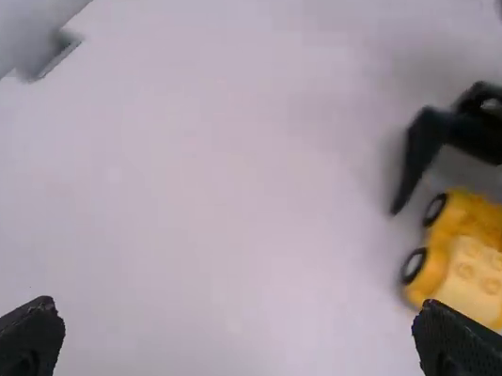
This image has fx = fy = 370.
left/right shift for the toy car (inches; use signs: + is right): +6
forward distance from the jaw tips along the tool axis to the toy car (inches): 5
